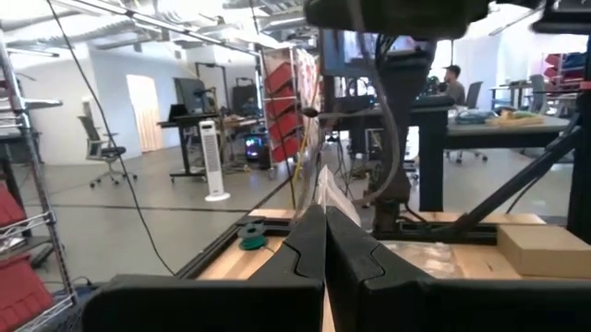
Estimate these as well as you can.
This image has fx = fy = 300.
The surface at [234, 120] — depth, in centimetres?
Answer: 479.5
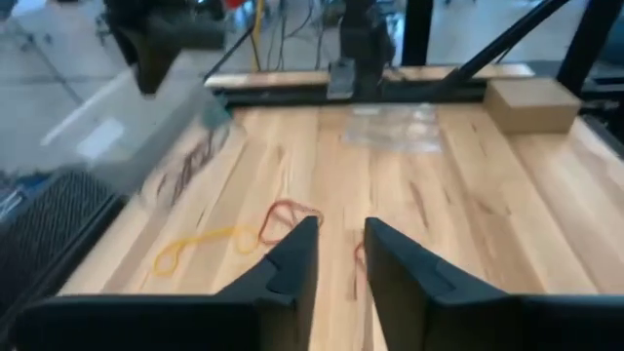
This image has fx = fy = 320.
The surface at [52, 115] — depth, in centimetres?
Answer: 248.1
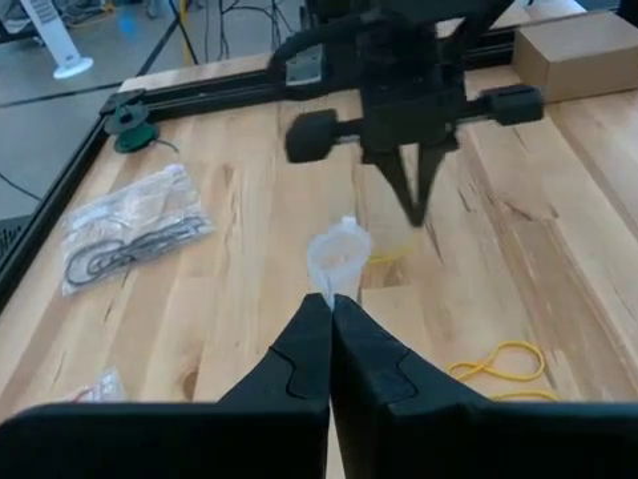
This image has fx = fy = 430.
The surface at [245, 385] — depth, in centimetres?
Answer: 6.2
